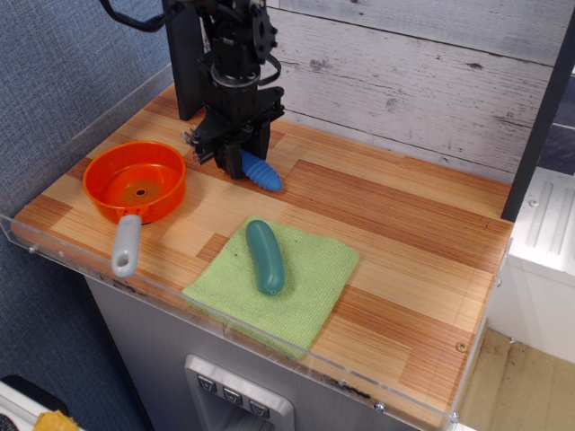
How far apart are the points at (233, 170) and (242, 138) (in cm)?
3.0
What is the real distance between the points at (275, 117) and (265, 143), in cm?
2.7
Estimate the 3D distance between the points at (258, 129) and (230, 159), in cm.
3.8
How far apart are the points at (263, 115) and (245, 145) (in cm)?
4.5
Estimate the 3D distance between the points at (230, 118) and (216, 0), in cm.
13.1
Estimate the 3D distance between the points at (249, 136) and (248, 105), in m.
0.056
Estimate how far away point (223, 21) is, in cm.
43.5
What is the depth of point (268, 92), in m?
0.494
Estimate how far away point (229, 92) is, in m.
0.440
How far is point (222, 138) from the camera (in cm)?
47.1
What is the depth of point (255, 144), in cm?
51.2
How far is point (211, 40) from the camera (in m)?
0.425
